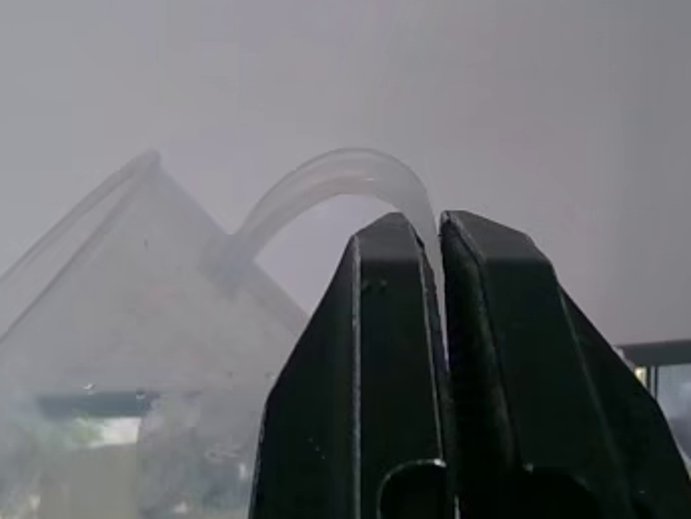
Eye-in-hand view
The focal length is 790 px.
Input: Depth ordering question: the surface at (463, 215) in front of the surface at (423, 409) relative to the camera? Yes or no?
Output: no
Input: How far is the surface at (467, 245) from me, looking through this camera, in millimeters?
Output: 84
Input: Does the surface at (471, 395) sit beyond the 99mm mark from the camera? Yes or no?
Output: no
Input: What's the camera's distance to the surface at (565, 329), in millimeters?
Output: 72
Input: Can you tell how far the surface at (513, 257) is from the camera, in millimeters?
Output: 80
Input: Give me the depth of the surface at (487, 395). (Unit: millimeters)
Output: 68
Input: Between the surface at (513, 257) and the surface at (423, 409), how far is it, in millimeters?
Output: 22
